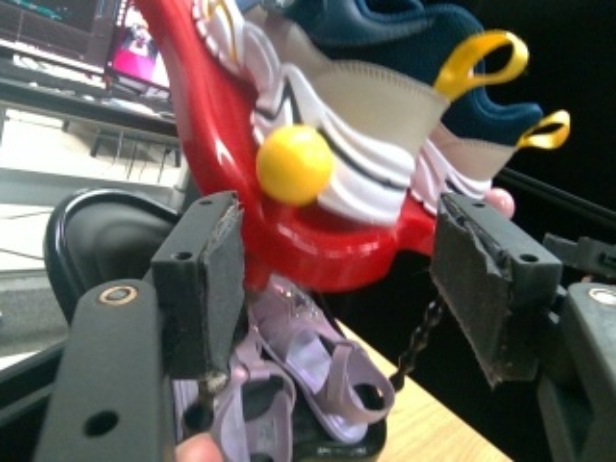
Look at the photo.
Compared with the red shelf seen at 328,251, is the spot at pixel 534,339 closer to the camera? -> yes
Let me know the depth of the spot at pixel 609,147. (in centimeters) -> About 116.1cm.
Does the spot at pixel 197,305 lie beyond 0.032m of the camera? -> yes
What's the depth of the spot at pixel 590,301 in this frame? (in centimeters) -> 6.8cm from the camera.
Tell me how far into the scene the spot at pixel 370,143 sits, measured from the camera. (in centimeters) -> Approximately 18.6cm.
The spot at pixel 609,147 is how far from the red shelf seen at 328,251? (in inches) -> Looks like 51.7in.
